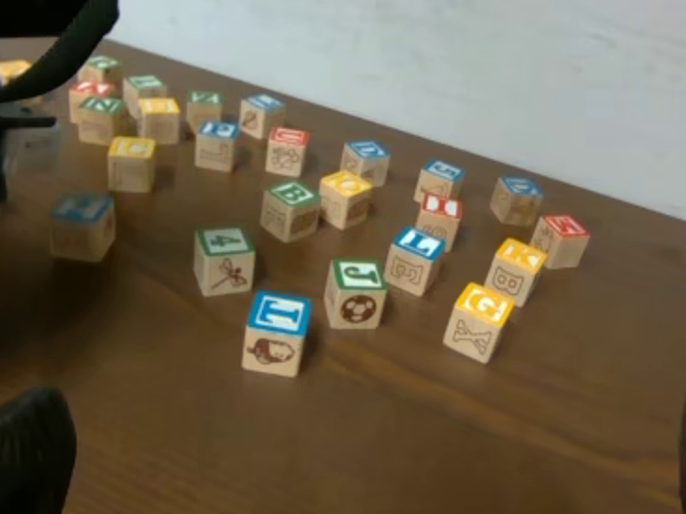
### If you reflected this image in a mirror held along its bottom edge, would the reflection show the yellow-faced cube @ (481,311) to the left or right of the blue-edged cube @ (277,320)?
right

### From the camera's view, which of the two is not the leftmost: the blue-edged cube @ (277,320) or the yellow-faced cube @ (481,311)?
the yellow-faced cube

